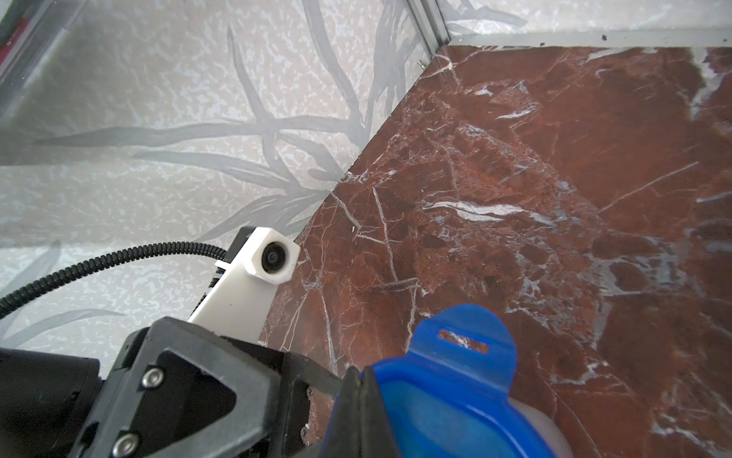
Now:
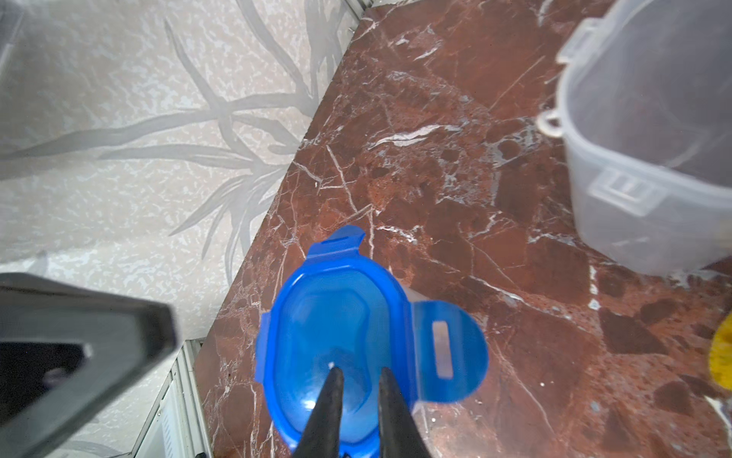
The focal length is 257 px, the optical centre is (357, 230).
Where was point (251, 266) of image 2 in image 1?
hidden
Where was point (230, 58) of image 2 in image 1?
[288, 75]
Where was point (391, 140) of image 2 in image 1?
[454, 207]
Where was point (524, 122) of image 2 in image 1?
[657, 246]
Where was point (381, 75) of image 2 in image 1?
[451, 125]
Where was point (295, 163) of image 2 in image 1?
[334, 195]
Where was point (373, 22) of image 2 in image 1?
[450, 62]
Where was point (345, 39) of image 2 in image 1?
[412, 72]
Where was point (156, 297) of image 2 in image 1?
[162, 304]
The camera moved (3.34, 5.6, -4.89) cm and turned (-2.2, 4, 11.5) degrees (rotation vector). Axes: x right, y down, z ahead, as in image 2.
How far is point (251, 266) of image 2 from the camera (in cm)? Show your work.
Same point in image 1: hidden, so can't triangulate
Estimated depth ≈ 46.7 cm
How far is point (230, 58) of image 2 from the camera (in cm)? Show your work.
Same point in image 1: (288, 75)
Lens distortion: small, but non-square pixels can throw off triangulation
Estimated depth ≈ 41.1 cm
